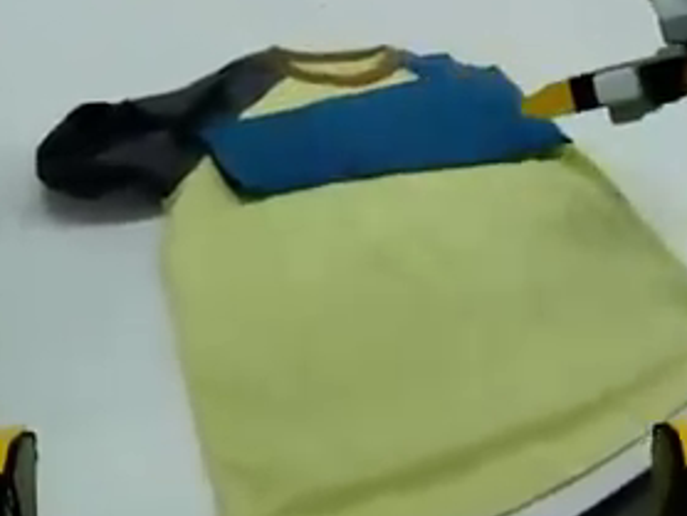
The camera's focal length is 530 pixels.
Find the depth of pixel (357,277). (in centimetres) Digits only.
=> 31.9
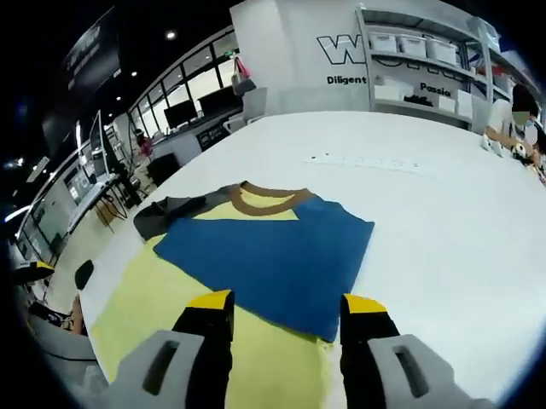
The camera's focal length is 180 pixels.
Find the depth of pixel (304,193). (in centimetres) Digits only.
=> 27.7
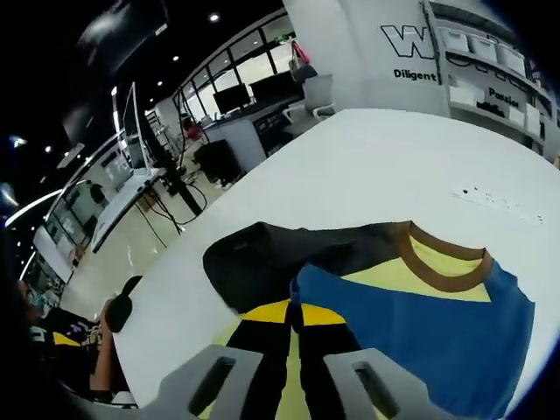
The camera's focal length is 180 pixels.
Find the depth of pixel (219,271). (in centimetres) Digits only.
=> 20.5
